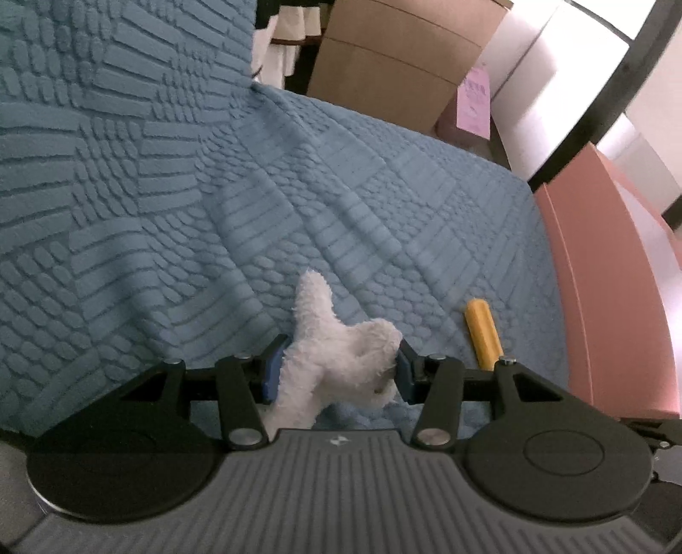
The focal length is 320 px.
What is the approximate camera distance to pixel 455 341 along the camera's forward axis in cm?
22.2

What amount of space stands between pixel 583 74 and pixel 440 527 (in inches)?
43.71

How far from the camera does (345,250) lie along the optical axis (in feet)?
0.76

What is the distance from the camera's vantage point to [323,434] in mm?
63

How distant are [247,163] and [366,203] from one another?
0.10 m

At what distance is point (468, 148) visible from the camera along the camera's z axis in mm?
1049

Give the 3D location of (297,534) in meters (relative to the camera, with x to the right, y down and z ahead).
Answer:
(-0.007, 0.040, 0.036)

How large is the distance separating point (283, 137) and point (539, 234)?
0.29 metres

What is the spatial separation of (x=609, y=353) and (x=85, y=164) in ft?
1.28

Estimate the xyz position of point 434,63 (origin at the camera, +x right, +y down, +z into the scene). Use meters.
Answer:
(0.246, -0.541, 0.690)

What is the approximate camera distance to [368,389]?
0.13m

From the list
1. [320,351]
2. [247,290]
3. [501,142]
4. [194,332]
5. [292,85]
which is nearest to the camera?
[320,351]

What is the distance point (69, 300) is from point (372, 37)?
2.718 feet

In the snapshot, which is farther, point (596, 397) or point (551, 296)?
point (551, 296)

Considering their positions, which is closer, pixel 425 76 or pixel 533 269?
pixel 533 269

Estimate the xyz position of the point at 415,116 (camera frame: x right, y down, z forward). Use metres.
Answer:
(0.224, -0.454, 0.862)

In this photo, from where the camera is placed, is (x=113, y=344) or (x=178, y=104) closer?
(x=113, y=344)

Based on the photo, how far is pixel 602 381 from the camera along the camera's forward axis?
0.20 metres

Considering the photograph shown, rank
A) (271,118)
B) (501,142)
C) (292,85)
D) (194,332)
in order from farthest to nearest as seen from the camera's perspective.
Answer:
(501,142) → (292,85) → (271,118) → (194,332)

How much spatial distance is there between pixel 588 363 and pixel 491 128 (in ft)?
3.87

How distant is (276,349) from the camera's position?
0.12 meters

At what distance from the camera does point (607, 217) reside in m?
0.23

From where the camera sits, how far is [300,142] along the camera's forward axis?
268 mm
